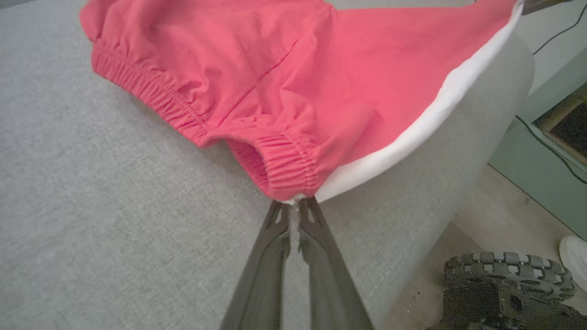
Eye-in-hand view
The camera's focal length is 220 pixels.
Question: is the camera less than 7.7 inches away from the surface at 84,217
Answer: Yes.

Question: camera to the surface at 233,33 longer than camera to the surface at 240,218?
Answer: Yes.

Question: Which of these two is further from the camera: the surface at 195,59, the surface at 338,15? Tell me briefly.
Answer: The surface at 338,15 sits farther back.

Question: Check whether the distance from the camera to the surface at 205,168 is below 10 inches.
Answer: Yes.

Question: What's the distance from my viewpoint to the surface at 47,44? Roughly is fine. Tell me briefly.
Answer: 7 inches or so.

